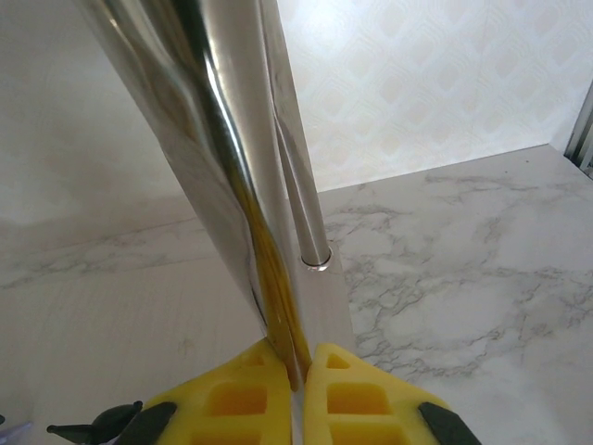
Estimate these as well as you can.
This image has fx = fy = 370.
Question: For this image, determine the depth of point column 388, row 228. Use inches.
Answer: Point column 388, row 228 sits about 16.5 in away.

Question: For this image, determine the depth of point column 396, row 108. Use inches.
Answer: Point column 396, row 108 sits about 16.2 in away.

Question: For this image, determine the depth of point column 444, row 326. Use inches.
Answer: Point column 444, row 326 sits about 12.8 in away.

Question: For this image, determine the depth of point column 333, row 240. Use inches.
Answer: Point column 333, row 240 sits about 16.5 in away.

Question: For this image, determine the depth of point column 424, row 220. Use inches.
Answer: Point column 424, row 220 sits about 16.4 in away.

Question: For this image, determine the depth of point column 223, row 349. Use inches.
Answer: Point column 223, row 349 sits about 13.5 in away.

